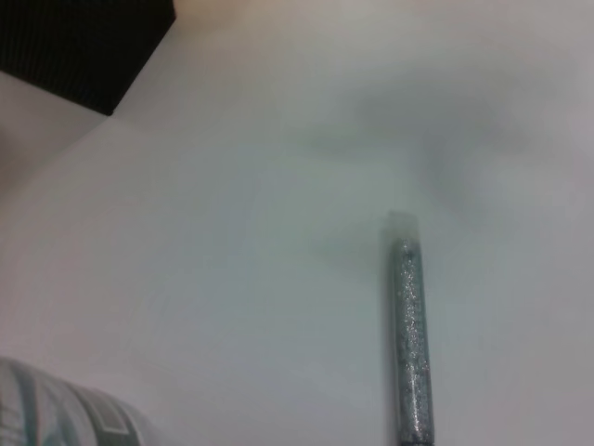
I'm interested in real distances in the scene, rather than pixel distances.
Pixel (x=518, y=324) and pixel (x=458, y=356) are 31 millimeters apart.
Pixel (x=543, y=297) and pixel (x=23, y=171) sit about 246 millimeters from each other.
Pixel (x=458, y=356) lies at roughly 242 millimeters from the camera.
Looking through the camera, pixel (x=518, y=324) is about 248 millimeters away.
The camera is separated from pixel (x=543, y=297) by 252 millimeters.
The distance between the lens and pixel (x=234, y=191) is 269 millimeters.
